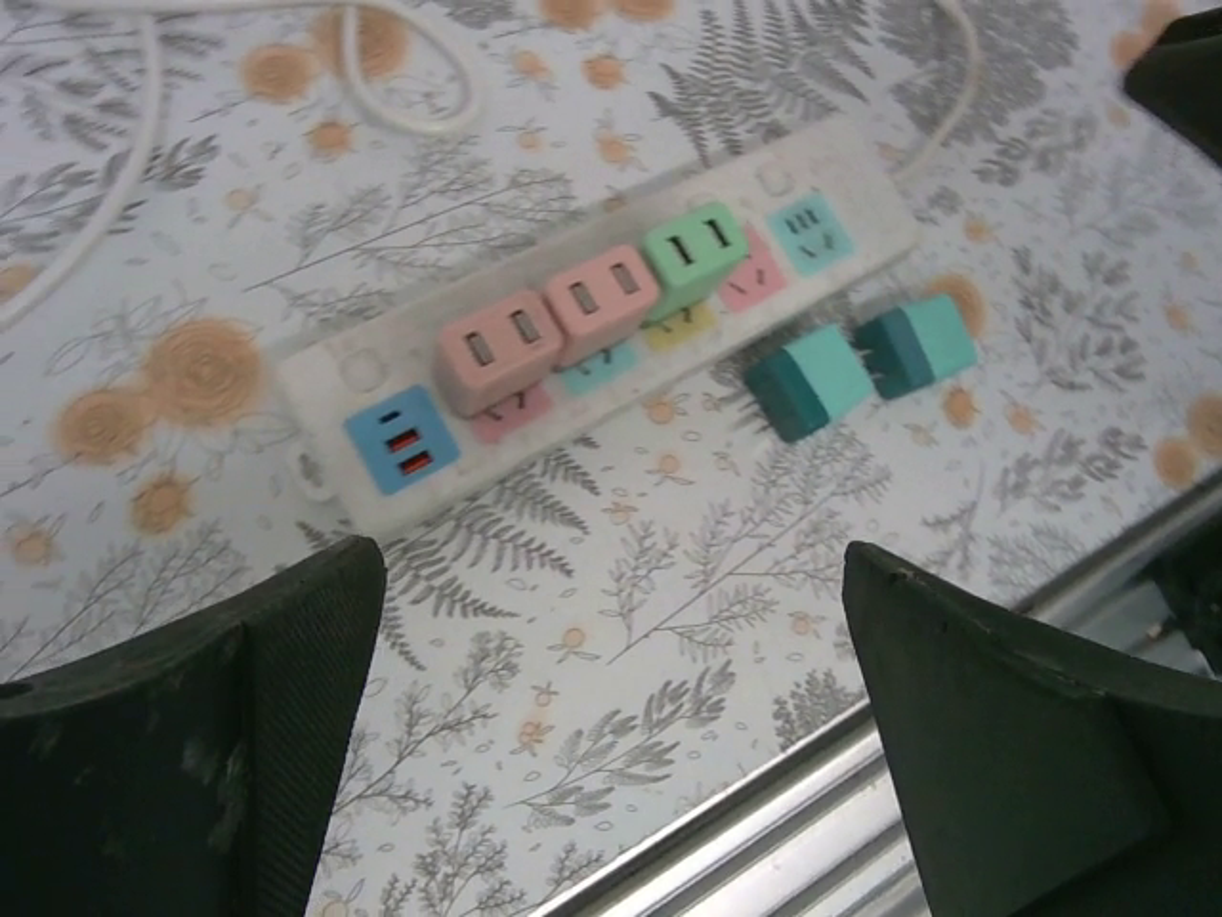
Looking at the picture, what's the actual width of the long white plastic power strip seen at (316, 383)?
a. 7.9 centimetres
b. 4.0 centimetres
a

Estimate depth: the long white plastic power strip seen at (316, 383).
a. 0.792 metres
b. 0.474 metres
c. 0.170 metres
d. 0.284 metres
d

